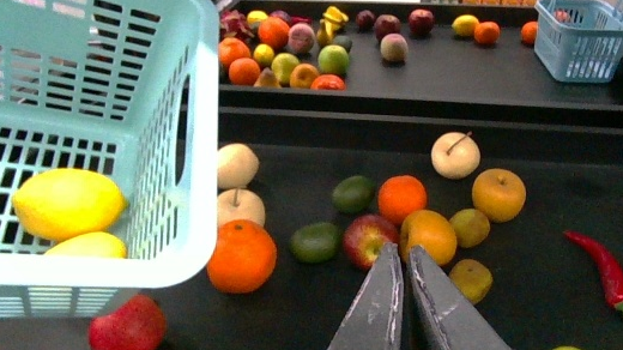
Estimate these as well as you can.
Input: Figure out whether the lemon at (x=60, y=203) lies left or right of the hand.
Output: Left.
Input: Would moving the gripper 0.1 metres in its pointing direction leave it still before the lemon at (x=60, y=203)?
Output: Yes.
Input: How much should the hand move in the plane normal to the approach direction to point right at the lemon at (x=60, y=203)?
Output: Left by 0.282 metres; down by 0.186 metres.
